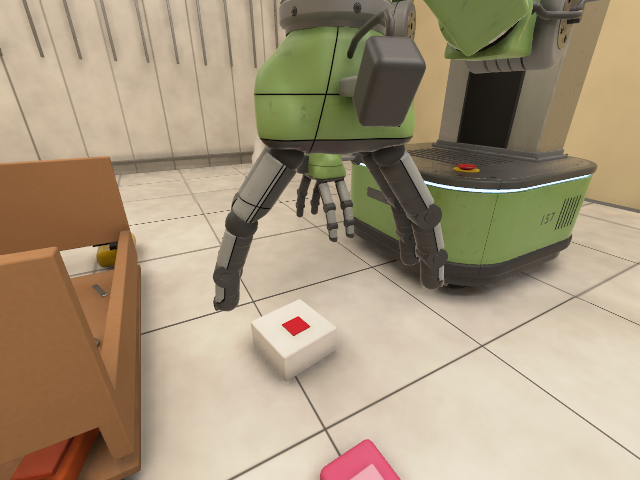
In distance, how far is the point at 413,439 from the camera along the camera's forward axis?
36.7 centimetres

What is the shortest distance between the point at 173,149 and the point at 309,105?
6.184 ft

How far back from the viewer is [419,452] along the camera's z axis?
1.158 feet

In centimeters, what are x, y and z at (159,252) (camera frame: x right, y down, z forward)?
(-43.3, 3.4, 82.1)

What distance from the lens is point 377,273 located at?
0.72m

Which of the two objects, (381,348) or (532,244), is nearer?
(381,348)

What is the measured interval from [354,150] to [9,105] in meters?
1.97

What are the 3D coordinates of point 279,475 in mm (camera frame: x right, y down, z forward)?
(-44, 257, 331)

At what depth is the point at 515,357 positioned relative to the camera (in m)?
0.48

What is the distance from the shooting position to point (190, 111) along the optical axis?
1740mm

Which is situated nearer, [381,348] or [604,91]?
[381,348]

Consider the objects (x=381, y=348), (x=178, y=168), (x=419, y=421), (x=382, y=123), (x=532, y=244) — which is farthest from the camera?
(x=178, y=168)

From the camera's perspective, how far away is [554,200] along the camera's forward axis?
59.2cm

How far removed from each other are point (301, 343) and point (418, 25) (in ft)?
6.92

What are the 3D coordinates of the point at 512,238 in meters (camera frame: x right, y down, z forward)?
(0.361, -0.003, 0.570)

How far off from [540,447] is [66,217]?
2.820ft

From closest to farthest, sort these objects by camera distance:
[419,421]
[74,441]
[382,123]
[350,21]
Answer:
[382,123], [350,21], [74,441], [419,421]

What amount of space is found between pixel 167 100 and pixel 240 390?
173.8 cm

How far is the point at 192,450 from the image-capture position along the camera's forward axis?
355mm

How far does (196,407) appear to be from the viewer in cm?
40.5

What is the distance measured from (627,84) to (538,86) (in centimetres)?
85.1

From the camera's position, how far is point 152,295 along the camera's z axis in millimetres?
639
